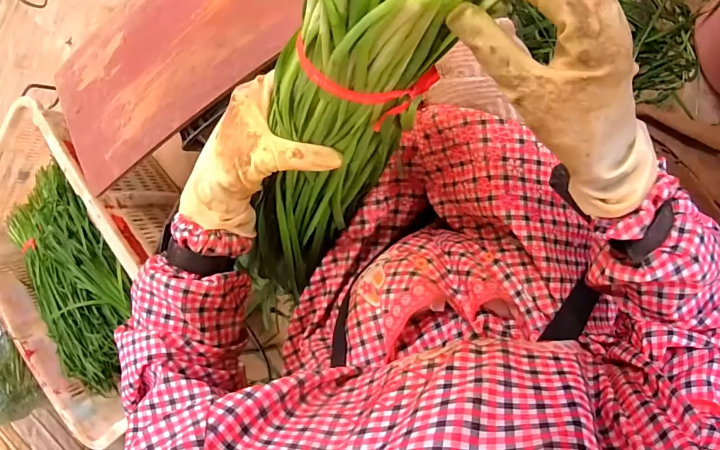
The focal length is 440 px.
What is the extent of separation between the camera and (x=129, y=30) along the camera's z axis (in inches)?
23.84

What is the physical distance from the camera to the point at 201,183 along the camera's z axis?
1.140ft

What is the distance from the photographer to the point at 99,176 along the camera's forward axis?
25.70 inches

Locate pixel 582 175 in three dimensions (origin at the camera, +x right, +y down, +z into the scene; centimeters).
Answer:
(12.7, -2.6, 22.5)

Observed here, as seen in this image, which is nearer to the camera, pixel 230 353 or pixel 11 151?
pixel 230 353

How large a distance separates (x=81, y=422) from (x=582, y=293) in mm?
968

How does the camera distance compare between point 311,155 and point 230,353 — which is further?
point 230,353

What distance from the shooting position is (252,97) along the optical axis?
334mm

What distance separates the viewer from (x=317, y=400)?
1.022ft

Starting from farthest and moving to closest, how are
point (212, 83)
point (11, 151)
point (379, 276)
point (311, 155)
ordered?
point (11, 151) → point (212, 83) → point (379, 276) → point (311, 155)

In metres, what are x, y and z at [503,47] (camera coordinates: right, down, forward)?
(0.074, -0.088, 0.200)

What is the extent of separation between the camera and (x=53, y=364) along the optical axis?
31.50 inches

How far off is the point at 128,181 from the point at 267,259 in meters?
0.536

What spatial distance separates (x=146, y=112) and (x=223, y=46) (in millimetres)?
168

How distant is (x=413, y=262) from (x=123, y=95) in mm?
548

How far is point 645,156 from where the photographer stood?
210 mm

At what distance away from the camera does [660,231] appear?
231mm

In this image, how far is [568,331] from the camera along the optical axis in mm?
360

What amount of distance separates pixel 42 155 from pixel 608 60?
1.126 meters

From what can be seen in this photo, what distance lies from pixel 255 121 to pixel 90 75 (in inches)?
20.64

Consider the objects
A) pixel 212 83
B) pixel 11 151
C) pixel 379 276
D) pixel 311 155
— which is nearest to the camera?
pixel 311 155

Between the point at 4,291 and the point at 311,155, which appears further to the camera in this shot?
the point at 4,291

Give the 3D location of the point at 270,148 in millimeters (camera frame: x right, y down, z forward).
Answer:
(-68, -58, 324)
